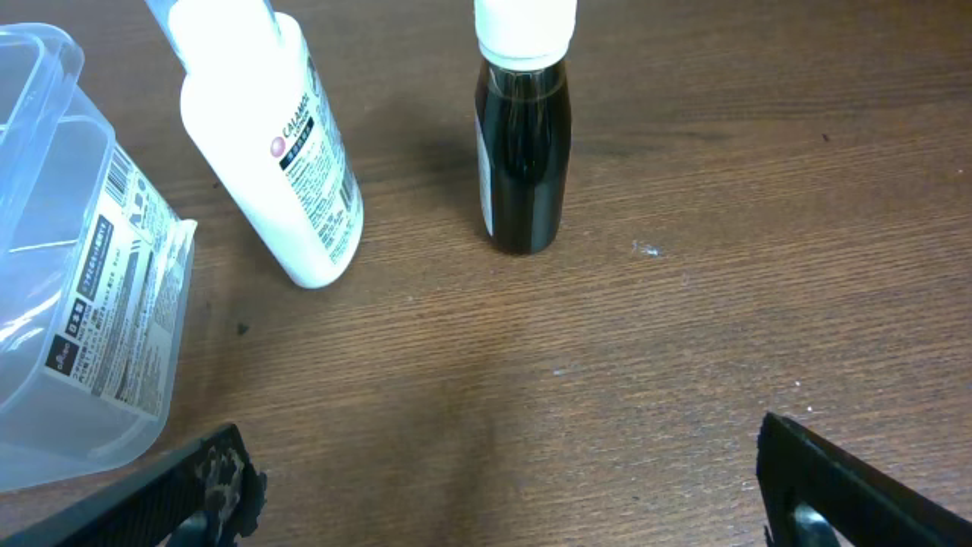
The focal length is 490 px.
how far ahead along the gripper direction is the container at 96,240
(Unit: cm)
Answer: 7.2 centimetres
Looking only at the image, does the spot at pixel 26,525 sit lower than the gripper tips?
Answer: yes
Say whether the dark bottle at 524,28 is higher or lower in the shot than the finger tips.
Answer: higher
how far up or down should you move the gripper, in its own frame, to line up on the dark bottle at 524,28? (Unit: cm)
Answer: up by 7.6 centimetres
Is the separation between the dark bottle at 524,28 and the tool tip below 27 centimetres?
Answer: yes
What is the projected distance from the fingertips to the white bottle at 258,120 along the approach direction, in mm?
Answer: 80 millimetres
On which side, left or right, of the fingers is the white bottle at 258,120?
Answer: left
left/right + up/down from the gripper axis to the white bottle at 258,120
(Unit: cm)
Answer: left by 6.7 centimetres, then up by 5.1 centimetres
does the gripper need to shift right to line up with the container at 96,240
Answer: no
